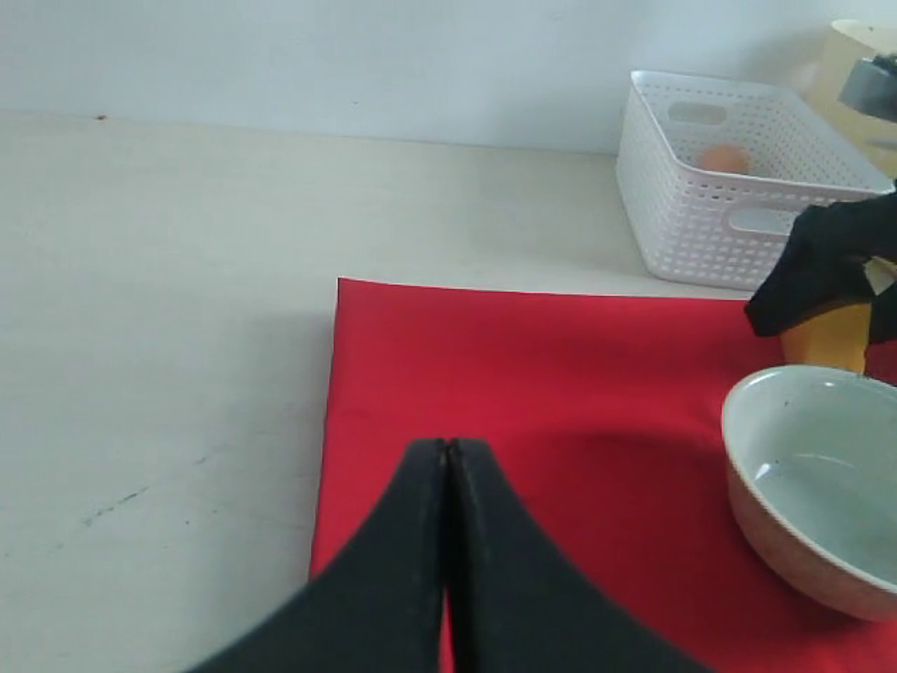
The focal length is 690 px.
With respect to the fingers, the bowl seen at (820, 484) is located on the right.
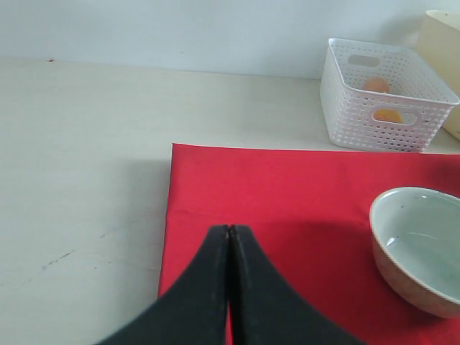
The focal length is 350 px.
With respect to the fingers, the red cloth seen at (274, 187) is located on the right.
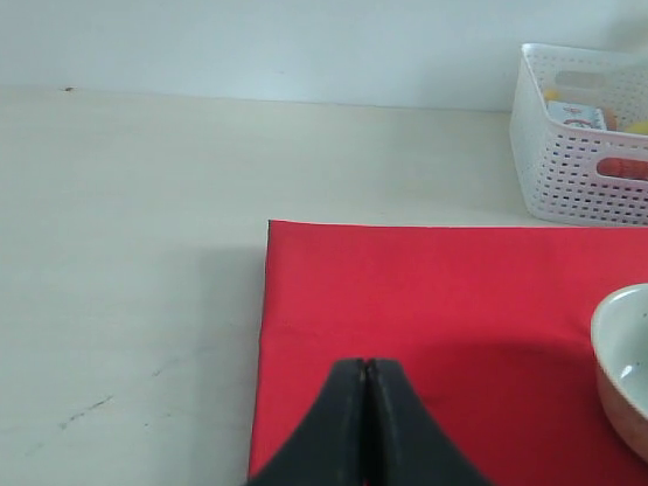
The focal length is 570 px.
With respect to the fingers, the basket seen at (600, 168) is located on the right.
